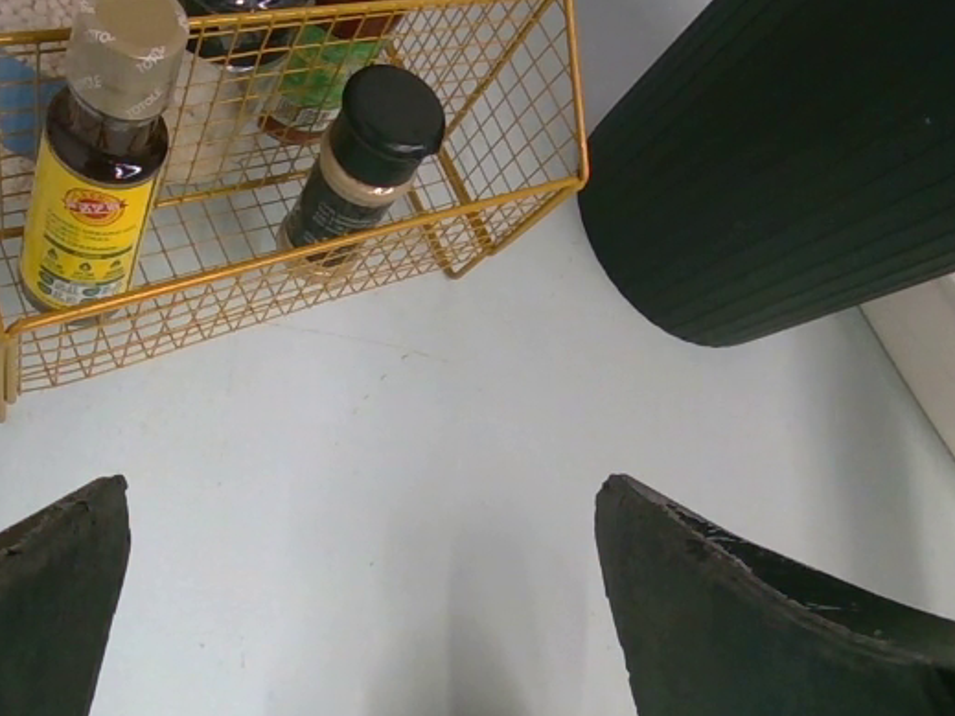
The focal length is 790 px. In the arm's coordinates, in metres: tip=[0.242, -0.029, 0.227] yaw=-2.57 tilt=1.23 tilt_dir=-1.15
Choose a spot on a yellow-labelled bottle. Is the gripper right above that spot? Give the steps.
Yellow-labelled bottle: pixel (107, 135)
Spot straight below the gripper: (172, 595)
Gap right in the picture ≈ -0.051 m
Gap up in the picture ≈ 0.116 m
Picture right, in the arm's axes = (cos(yaw), sin(yaw)) = (cos(-2.57), sin(-2.57)) = (-0.841, -0.541)
Picture up, in the arm's axes = (-sin(yaw), cos(yaw)) = (0.541, -0.841)
Move = gap right × picture right + gap up × picture up = -0.051 × (-0.841, -0.541) + 0.116 × (0.541, -0.841) = (0.106, -0.070) m
Goal = tip + move = (0.242, -0.029) + (0.106, -0.070) = (0.348, -0.099) m
Distance to move = √(0.106² + (-0.070)²) = 0.127 m
Lined up (within 0.02 m)? 0.127 ≥ 0.02, so no
